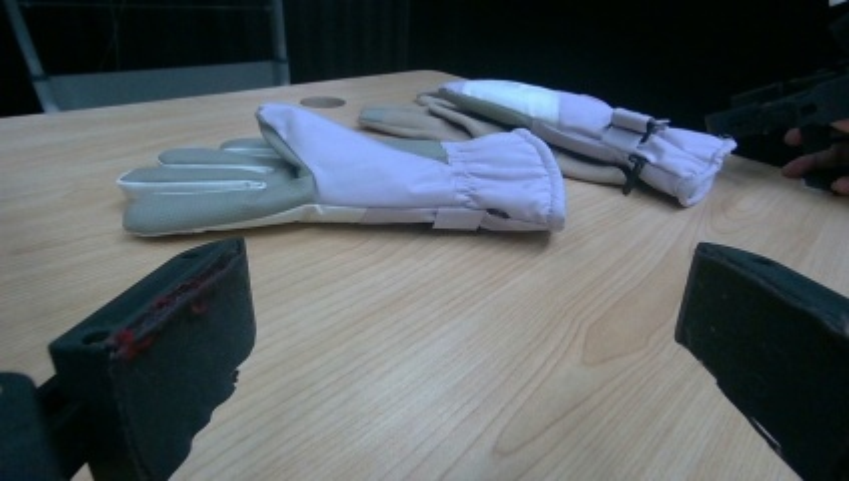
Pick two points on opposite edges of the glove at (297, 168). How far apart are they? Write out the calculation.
True span ≈ 24.6 cm
Opposite edges: (130, 171), (555, 165)
Apparent span = sqrt((555 - 130)^2 + (171 - 165)^2) = 425 px
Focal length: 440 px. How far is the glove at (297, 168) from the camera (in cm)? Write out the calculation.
Depth = focal length * true span / apparent span = 440 * 24.6 / 425 = 25.5 cm
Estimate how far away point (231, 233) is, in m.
0.242
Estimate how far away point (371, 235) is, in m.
0.251
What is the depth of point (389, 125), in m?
0.395
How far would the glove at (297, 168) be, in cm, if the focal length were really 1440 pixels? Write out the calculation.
Depth = focal length * true span / apparent span = 1440 * 24.6 / 425 = 83.4 cm
